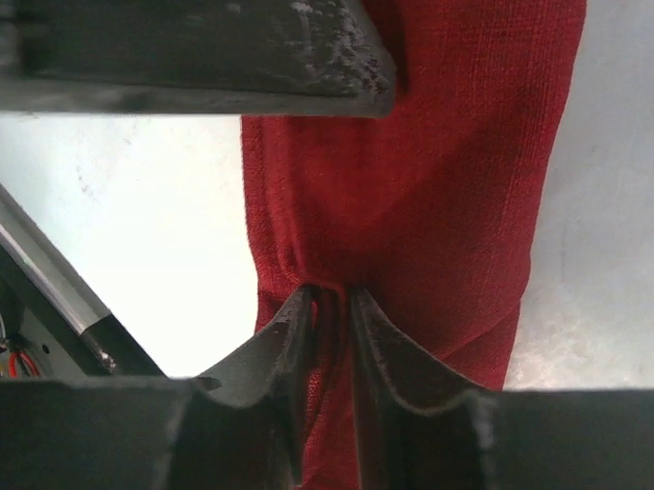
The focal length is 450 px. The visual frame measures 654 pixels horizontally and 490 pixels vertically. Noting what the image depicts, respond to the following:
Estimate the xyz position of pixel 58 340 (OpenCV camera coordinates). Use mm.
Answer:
(-140, 50, 236)

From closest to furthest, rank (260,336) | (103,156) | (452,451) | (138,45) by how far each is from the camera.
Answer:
(452,451), (138,45), (260,336), (103,156)

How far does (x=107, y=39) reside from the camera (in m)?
0.065

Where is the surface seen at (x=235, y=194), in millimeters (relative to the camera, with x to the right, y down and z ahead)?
(-34, -18, 165)

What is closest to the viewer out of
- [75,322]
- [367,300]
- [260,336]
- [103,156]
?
[260,336]

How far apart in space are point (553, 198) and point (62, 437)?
0.402ft

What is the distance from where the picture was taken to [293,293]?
137mm

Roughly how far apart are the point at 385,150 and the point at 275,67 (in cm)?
5.0

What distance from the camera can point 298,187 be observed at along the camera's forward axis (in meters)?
0.131

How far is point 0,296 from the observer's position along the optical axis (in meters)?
0.238

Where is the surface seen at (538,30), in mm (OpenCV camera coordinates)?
(48, -49, 101)

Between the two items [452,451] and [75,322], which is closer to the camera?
[452,451]

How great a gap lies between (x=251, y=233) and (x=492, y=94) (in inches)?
3.12

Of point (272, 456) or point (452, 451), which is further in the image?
point (272, 456)

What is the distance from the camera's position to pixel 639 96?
0.104m

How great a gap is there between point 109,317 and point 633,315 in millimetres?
225

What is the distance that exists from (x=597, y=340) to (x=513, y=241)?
42mm

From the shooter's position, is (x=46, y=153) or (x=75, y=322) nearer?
(x=46, y=153)

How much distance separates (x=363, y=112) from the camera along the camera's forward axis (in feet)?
0.337

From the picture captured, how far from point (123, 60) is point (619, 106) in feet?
0.357

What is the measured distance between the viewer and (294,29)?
0.280ft

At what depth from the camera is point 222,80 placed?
0.078 m

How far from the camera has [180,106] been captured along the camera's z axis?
0.240 feet
